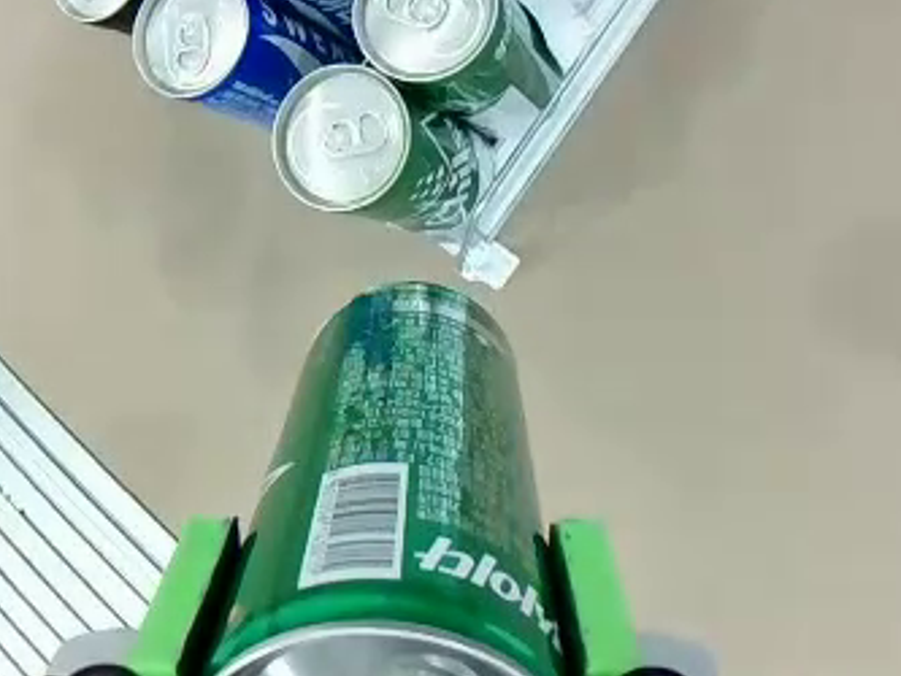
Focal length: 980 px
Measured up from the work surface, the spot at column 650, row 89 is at 0.0 centimeters.
